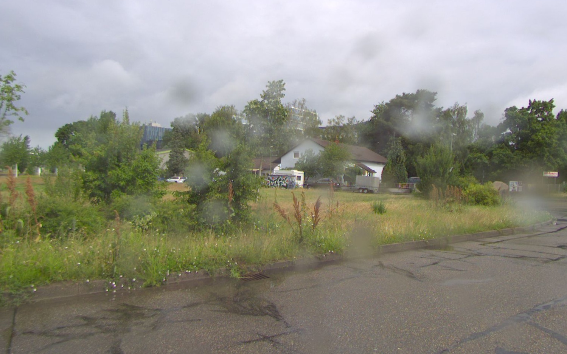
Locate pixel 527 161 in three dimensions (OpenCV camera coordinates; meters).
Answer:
(24.58, -1.52, 38.64)

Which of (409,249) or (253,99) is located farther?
(253,99)

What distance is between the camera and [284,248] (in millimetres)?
7438

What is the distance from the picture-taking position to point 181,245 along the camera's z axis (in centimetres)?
655

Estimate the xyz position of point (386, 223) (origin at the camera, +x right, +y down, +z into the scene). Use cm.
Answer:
(281, 122, 1031)

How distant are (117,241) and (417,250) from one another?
6.36m

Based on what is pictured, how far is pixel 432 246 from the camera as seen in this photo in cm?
918

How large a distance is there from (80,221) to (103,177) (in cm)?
334

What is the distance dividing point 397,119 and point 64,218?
8051 centimetres

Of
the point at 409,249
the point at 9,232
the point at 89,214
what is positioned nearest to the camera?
the point at 9,232

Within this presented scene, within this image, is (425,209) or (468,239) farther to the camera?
(425,209)

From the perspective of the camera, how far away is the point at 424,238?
9734 mm

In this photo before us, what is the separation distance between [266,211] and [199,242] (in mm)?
4600

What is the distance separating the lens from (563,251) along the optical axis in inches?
339

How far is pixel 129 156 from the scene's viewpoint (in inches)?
436

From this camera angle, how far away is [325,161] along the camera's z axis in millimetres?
53258

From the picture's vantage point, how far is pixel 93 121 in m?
36.6

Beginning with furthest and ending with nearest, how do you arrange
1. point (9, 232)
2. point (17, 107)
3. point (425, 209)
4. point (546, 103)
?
1. point (546, 103)
2. point (17, 107)
3. point (425, 209)
4. point (9, 232)

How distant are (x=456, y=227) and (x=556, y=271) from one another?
4.60 meters

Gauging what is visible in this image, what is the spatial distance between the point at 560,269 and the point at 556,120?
131ft

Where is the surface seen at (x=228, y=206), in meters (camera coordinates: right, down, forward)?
(-1.28, 0.64, 8.54)

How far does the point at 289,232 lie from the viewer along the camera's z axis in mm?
8043
